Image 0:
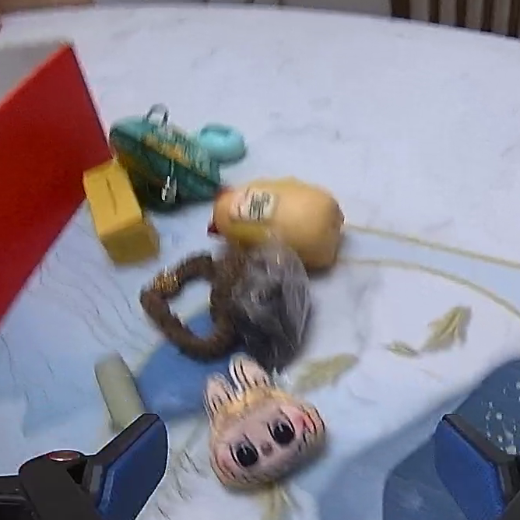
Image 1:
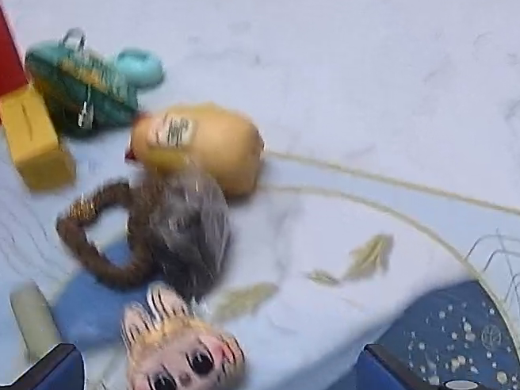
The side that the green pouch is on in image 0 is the left.
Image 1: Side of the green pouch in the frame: left.
